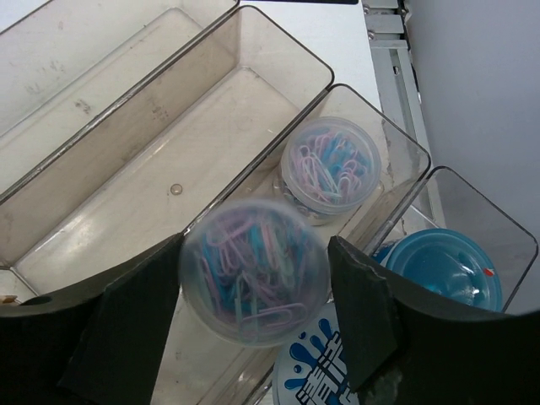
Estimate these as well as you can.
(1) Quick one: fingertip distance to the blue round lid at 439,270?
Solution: 3.9 in.
